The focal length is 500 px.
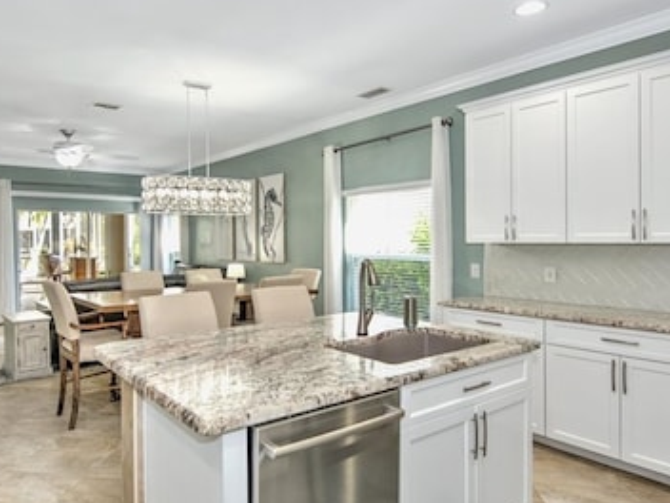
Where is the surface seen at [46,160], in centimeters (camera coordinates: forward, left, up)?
(761, 471, 147)

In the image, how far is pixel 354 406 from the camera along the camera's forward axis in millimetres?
1555

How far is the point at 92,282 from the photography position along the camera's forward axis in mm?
5613

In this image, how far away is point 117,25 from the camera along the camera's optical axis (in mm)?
2888

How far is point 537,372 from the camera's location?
3.30 meters

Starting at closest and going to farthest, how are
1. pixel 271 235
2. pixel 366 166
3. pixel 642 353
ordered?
1. pixel 642 353
2. pixel 366 166
3. pixel 271 235

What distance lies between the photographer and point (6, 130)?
5484 millimetres

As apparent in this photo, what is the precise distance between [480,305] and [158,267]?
7.19 meters

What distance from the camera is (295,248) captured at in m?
6.11

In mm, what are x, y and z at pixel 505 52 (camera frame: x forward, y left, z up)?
(3700, -1165, 1404)

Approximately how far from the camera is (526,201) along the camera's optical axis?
357cm

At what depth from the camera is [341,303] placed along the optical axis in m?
5.42

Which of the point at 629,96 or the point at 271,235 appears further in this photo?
the point at 271,235

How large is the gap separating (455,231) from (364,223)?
49.7 inches

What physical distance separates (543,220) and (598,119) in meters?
0.68

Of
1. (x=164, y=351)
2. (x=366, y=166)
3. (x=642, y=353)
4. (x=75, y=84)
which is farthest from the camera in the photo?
(x=366, y=166)

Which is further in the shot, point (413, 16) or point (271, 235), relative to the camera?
point (271, 235)

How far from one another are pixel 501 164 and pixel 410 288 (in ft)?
5.19

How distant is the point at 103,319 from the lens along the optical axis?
4.51 meters

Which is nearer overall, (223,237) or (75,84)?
(75,84)

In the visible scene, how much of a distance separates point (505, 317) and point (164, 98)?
3.37m

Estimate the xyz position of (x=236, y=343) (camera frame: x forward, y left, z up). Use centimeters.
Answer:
(211, 43, -39)

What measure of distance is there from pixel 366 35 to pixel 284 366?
2.36m
